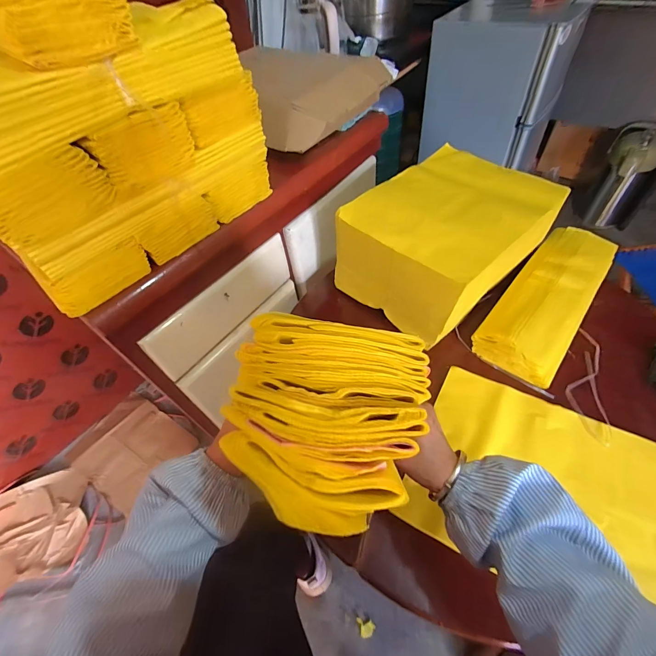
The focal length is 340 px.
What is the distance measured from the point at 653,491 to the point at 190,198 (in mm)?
773

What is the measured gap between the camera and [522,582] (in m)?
0.290

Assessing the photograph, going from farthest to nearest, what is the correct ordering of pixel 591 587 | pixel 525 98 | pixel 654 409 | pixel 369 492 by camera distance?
pixel 525 98
pixel 654 409
pixel 591 587
pixel 369 492

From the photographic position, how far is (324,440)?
19.6 cm

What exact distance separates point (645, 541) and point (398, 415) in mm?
500

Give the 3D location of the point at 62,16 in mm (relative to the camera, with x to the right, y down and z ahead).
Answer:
(-248, -292, 315)

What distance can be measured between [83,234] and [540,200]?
70.8cm

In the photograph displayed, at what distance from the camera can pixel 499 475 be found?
32.8 centimetres

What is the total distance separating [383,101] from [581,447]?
1.355 meters

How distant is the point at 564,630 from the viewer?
10.46 inches

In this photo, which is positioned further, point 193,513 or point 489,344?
point 489,344

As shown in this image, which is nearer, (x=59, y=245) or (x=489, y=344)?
(x=59, y=245)

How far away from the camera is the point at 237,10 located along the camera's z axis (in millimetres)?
899

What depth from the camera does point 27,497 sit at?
1007 mm

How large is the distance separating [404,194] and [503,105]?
2.623ft

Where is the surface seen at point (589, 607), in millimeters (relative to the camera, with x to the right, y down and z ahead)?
(209, 224, 270)

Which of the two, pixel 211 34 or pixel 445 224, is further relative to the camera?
pixel 445 224

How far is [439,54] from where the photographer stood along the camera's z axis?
3.596 feet

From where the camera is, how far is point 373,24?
1136mm

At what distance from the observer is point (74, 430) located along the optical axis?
1108 mm

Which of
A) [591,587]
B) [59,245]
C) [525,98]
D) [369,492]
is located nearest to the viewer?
[369,492]

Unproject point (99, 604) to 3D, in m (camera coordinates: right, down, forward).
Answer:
(-0.188, 0.227, 0.276)

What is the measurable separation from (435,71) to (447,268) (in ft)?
3.308
